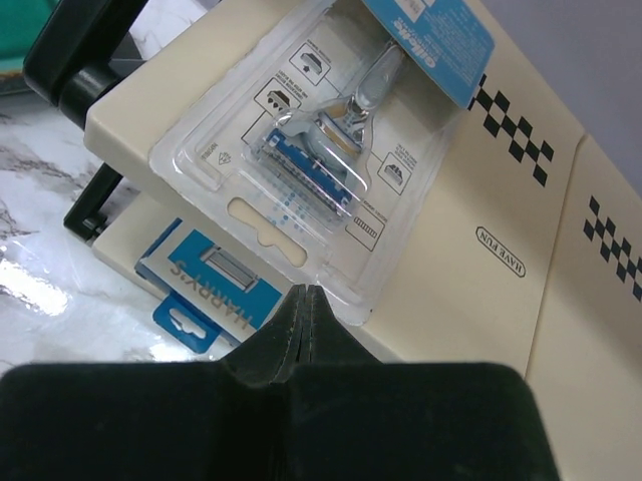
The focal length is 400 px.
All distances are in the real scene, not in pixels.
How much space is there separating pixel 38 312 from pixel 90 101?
0.784ft

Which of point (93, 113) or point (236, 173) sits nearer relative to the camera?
point (93, 113)

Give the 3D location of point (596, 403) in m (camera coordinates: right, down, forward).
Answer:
(0.164, 0.097, 0.233)

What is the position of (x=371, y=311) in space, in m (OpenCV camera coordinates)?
(0.020, 0.029, 0.164)

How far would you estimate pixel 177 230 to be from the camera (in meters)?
0.30

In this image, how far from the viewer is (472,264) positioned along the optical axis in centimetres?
20.4

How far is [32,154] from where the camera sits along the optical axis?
315 millimetres

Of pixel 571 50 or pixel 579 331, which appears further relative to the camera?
pixel 571 50

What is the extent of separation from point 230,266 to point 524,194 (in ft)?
0.71

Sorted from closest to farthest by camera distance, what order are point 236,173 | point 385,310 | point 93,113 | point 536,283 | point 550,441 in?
point 93,113, point 236,173, point 385,310, point 550,441, point 536,283

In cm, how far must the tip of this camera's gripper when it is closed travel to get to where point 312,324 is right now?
4.6

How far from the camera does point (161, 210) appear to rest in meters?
0.33

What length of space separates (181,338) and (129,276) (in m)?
0.07

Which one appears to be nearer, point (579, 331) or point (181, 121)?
point (181, 121)

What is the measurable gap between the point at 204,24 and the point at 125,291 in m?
0.25

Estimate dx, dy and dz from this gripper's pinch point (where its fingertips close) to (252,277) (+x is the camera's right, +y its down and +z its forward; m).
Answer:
(-0.052, 0.009, 0.173)

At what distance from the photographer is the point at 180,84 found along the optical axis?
0.14 metres

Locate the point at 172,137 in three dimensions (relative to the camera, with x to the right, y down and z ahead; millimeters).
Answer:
(-53, -36, 136)

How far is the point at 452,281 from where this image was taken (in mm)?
194

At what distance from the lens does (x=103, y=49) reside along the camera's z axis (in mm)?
131

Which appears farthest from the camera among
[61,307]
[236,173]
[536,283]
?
[61,307]

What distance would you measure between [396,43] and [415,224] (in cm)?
9.1

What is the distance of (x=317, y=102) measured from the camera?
17.1 centimetres

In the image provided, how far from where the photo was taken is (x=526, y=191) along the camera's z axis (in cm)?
24.4

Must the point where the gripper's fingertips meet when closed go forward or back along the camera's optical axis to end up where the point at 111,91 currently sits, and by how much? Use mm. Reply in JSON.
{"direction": "back", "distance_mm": 20}

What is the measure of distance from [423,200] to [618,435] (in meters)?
0.19

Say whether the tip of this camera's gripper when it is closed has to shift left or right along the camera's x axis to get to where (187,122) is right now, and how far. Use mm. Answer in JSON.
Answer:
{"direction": "left", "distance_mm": 43}
